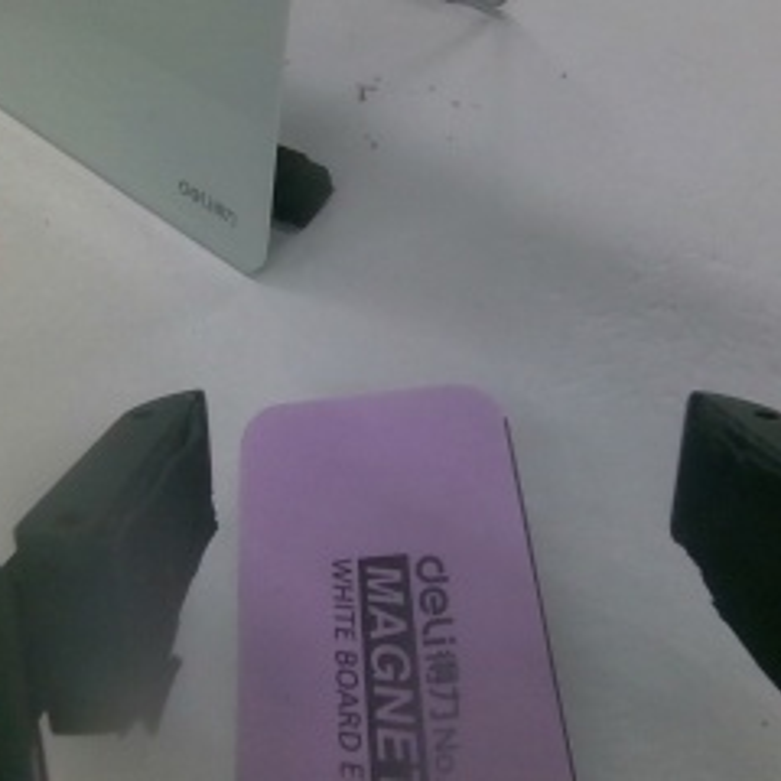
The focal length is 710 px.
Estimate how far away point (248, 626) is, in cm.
11.6
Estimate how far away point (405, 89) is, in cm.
22.3
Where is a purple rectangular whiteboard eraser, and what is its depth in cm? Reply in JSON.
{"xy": [398, 685], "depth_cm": 10.9}
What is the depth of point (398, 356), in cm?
17.3
